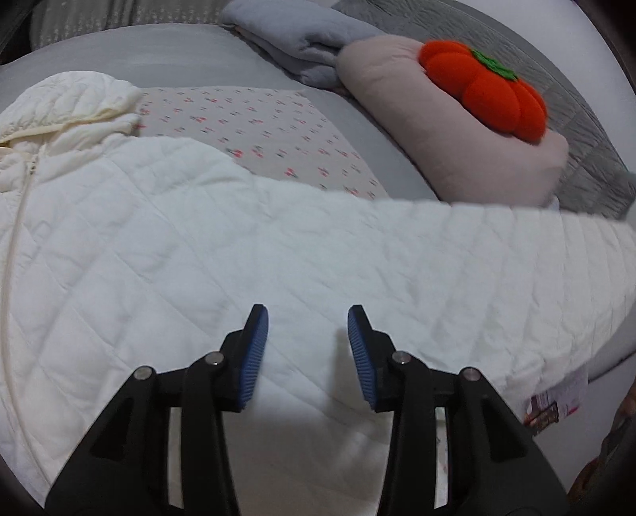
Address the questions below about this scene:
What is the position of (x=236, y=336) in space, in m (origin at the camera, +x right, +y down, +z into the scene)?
(-0.029, 0.033, 0.095)

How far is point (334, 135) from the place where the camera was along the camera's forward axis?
14.47 inches

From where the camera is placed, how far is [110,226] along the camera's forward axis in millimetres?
133

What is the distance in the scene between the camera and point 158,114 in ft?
0.793

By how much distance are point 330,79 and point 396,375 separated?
23.85 inches

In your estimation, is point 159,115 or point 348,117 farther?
point 348,117

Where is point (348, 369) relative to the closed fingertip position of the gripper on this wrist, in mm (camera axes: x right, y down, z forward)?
(24, 34, 4)

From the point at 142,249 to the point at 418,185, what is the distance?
42.0 centimetres

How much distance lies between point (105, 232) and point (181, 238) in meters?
0.060

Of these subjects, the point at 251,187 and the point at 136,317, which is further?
the point at 251,187

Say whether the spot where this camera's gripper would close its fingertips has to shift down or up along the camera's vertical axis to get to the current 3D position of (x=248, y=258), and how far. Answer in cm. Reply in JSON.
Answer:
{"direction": "up", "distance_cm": 3.3}

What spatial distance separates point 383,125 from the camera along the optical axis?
44.2cm

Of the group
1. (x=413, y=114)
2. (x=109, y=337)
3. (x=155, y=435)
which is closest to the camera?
(x=155, y=435)

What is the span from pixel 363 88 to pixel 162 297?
544 millimetres

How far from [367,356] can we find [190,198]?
0.558 ft

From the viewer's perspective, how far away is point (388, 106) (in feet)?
1.359

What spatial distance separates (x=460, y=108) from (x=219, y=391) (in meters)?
0.505

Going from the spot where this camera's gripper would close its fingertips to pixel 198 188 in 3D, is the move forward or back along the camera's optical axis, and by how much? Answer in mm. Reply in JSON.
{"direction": "forward", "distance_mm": 53}

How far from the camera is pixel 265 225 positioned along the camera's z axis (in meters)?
0.185

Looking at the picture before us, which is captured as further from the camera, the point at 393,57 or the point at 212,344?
the point at 393,57

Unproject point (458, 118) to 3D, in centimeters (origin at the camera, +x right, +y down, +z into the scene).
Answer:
(26.3, -24.0, 32.0)

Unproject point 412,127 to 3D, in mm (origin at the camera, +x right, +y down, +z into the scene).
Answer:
(199, -244, 390)

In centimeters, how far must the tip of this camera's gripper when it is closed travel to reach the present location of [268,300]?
3.4

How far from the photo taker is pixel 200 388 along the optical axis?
0.206 feet

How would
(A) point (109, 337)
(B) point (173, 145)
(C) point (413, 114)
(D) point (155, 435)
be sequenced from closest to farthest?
(D) point (155, 435), (A) point (109, 337), (B) point (173, 145), (C) point (413, 114)

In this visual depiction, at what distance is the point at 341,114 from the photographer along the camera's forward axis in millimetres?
431

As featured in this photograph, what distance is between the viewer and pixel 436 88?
0.339 m
